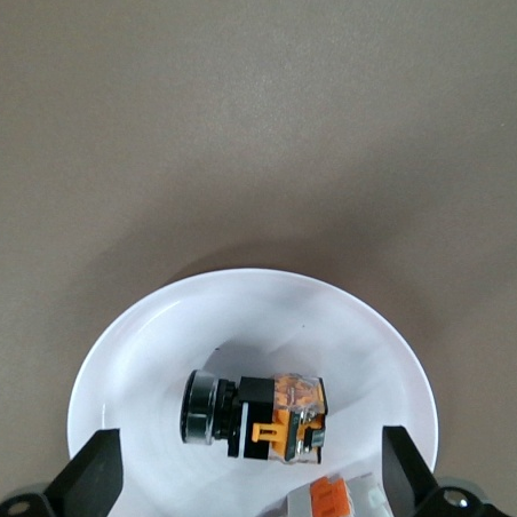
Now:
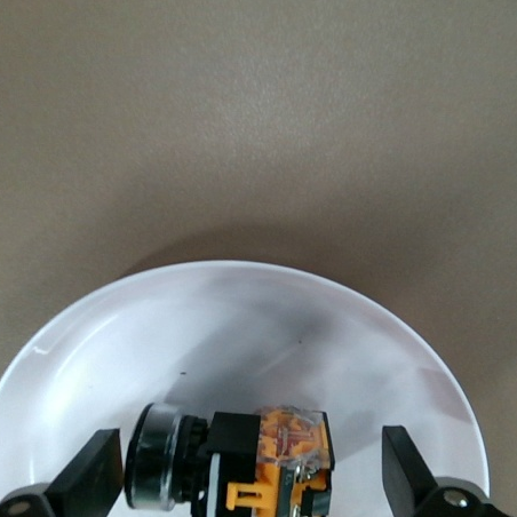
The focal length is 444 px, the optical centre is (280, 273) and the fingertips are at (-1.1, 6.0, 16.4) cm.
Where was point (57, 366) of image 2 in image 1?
[125, 345]
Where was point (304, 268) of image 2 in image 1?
[307, 273]
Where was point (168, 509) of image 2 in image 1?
[210, 444]
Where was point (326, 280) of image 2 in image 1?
[324, 283]
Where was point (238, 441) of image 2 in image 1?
[260, 395]
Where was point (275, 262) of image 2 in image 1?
[284, 268]
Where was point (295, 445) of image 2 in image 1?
[300, 399]
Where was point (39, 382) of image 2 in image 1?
[112, 357]
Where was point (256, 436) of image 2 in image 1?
[272, 392]
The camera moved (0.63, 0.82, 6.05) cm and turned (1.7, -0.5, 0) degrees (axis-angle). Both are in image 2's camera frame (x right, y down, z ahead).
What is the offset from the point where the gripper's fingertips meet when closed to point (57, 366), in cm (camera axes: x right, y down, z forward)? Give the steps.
Match in image 1: (125, 345)
Lens distortion: small
With the camera's turn undone = (125, 345) rotated by (-1.7, 0.5, 0) degrees = (129, 358)
Shift in x = 129 - 57 = 72 px
Pixels from centre = 129 - 280 = -151 px
Depth = (focal length * move right - pixels from centre * move ahead) / shift = (444 * 0.63 - (-151) * 6.05) / 72 = (279.72 - (-913.55)) / 72 = 1193.27 / 72 = 16.6 cm
Right of the camera = (x - centre x) * depth / focal length = (57 - 280) * 16.6 / 444 = -8.3 cm
Down from the camera = (y - centre y) * depth / focal length = (366 - 273) * 16.6 / 444 = 3.5 cm
Offset = (right, down, depth) - fingertips = (-8.3, 3.5, 16.6) - (-1.1, 6.0, 16.4) = (-7.2, -2.5, 0.2) cm
Between the fingers? no
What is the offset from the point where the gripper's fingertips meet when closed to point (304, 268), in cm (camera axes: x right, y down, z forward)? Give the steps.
Match in image 1: (307, 273)
Lens distortion: small
With the camera's turn undone = (307, 273) rotated by (-1.7, 0.5, 0) degrees = (311, 286)
Shift in y = 286 - 268 = 18 px
Pixels from centre = 286 - 273 = 13 px
Depth = (focal length * move down - pixels from centre * move ahead) / shift = (444 * 0.82 - 13 * 6.05) / 18 = (364.08 - 78.65) / 18 = 285.43 / 18 = 15.9 cm
Right of the camera = (x - centre x) * depth / focal length = (304 - 280) * 15.9 / 444 = 0.9 cm
Down from the camera = (y - centre y) * depth / focal length = (268 - 273) * 15.9 / 444 = -0.2 cm
Offset = (right, down, depth) - fingertips = (0.9, -0.2, 15.9) - (-1.1, 6.0, 16.4) = (2.0, -6.2, -0.5) cm
Between the fingers? no
